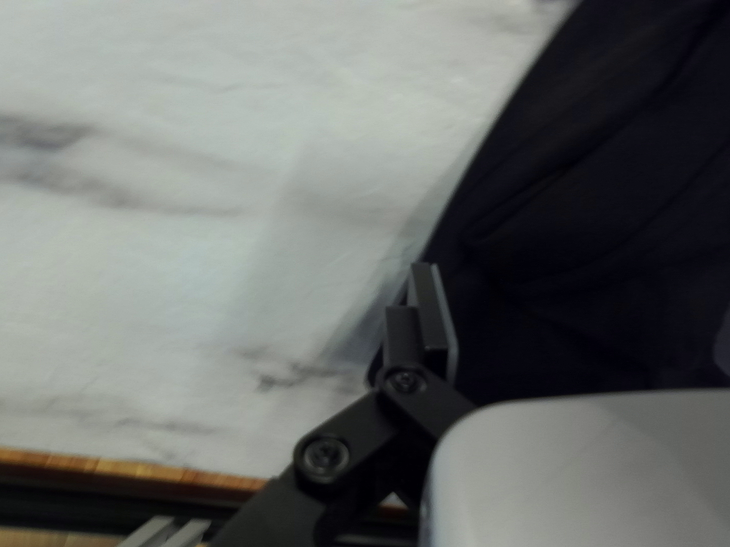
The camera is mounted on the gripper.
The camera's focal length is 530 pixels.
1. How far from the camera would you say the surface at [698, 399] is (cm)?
8.0 cm from the camera.
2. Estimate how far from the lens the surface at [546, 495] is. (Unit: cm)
6.7 cm or so.
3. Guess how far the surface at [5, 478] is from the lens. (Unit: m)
Its depth is about 0.232 m.
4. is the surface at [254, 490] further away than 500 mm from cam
No
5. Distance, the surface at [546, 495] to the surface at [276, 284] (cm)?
Approximately 14.4 cm.
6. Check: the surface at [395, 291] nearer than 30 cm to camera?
Yes
